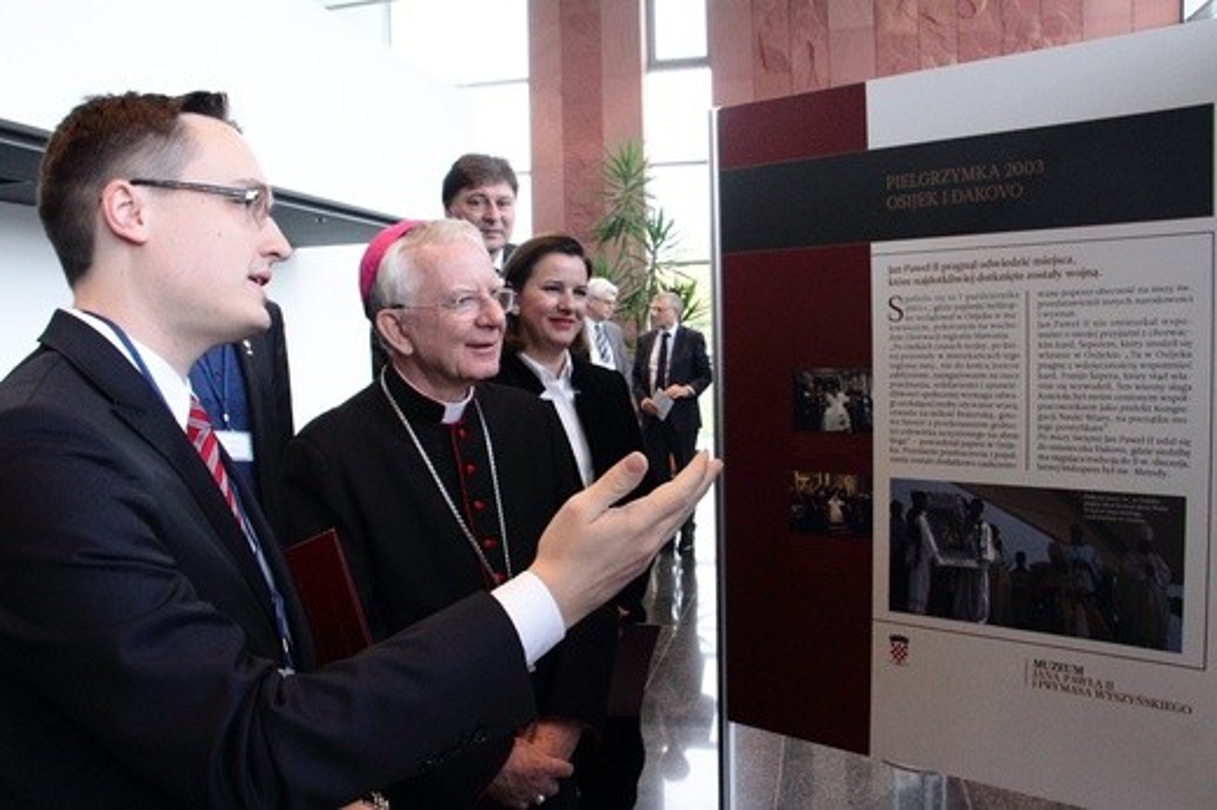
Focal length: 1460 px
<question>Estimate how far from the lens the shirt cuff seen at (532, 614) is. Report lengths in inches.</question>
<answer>I'd estimate 51.8 inches.</answer>
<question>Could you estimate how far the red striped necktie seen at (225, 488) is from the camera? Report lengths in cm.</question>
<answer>Roughly 143.6 centimeters from the viewpoint.</answer>
